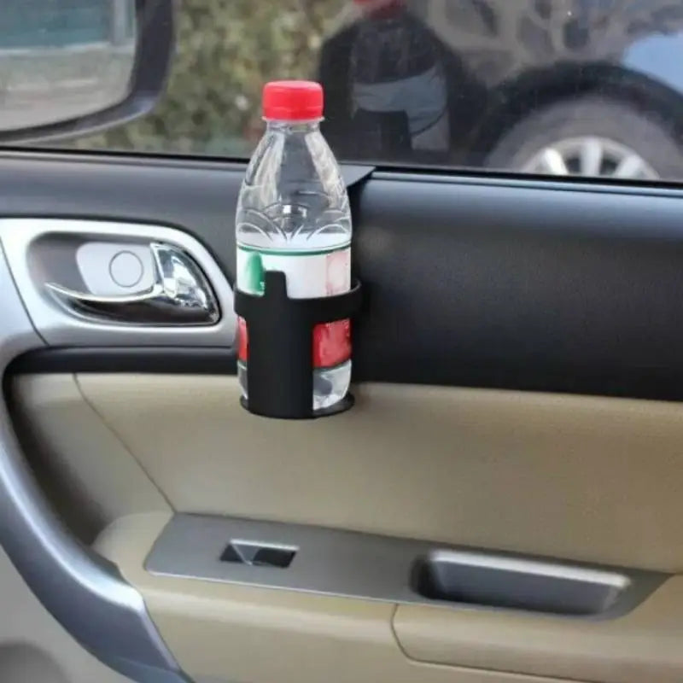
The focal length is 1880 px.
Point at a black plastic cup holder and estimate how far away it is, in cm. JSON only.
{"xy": [288, 347], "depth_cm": 112.0}
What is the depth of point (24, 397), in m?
1.25
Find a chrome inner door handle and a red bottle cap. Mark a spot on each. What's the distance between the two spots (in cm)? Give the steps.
Chrome inner door handle: at (158, 300), depth ~ 120.1 cm
Red bottle cap: at (293, 100), depth ~ 110.0 cm
Offset in the image plane ~ 14.5 cm
Depth offset = 120.1 - 110.0 = 10.1 cm
Total distance = sqrt(offset in the image plane**2 + depth offset**2) = sqrt(14.5**2 + 10.1**2) = 17.7 cm
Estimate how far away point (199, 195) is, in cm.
120.0
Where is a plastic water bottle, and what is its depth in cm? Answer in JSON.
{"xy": [297, 227], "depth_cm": 116.0}
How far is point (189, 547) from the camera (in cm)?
123.8
